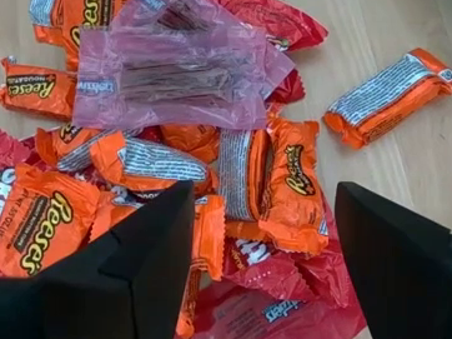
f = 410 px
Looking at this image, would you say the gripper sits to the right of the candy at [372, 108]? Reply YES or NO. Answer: NO
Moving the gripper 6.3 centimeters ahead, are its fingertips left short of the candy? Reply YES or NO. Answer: YES
